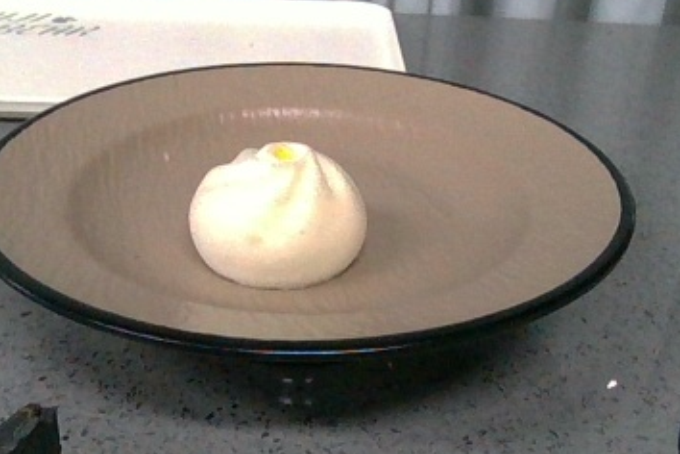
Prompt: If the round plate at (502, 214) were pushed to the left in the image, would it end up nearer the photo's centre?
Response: Yes.

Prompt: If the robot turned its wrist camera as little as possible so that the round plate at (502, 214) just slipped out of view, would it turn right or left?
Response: Left.

